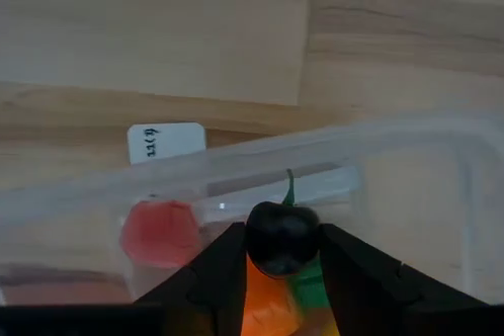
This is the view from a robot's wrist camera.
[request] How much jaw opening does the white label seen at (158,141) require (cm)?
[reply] 1.5 cm.
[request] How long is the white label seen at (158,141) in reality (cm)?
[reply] 3.5 cm.
